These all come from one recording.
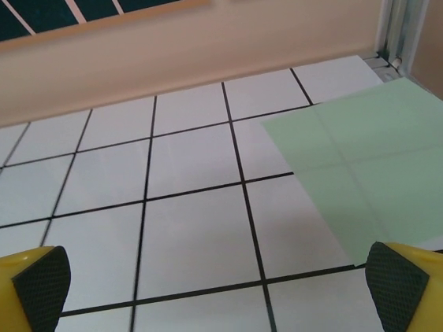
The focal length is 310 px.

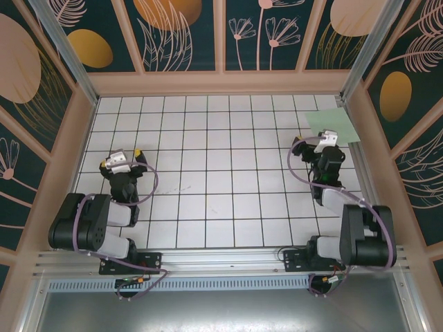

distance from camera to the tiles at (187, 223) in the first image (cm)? 28.3 cm
